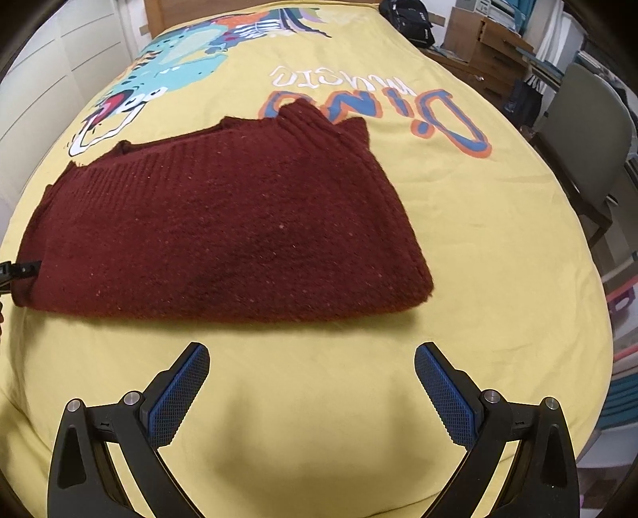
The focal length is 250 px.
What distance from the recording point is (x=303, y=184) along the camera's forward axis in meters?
0.18

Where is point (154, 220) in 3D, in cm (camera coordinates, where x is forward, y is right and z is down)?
(17.0, -13.4, -4.3)

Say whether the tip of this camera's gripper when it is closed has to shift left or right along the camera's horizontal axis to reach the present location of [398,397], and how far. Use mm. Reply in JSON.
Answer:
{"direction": "right", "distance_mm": 56}

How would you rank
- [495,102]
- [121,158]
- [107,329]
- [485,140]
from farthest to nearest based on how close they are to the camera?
[495,102], [485,140], [121,158], [107,329]

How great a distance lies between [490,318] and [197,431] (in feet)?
0.81

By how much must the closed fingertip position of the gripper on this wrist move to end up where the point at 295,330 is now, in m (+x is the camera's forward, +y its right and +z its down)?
(0.038, -0.015, 0.003)

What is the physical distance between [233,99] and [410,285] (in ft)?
1.23

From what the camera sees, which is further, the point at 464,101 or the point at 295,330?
the point at 464,101

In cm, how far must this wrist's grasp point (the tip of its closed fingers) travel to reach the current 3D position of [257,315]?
4.8

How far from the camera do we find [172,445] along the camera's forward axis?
12.5 centimetres

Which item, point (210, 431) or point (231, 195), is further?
point (231, 195)

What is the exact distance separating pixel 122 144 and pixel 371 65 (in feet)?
1.75

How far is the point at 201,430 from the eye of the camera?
0.436ft

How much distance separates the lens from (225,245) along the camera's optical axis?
0.16m

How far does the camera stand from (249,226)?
0.17 meters

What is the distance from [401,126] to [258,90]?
23.6 cm

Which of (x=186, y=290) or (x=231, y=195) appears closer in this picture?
(x=186, y=290)

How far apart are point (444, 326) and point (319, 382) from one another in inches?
4.09

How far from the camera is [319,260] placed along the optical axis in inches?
6.44

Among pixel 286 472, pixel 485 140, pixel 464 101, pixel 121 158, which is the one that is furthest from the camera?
pixel 464 101

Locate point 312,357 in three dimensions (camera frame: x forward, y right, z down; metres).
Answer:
(0.160, -0.002, 0.057)

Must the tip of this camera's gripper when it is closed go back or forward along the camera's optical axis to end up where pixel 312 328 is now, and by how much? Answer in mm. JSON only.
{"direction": "forward", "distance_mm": 39}

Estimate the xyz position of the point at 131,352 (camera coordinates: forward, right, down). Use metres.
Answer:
(0.151, -0.149, 0.065)

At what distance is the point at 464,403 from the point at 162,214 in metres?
0.23

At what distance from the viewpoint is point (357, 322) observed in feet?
0.56

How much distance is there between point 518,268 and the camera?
0.19 metres

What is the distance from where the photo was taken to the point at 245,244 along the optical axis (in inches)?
6.39
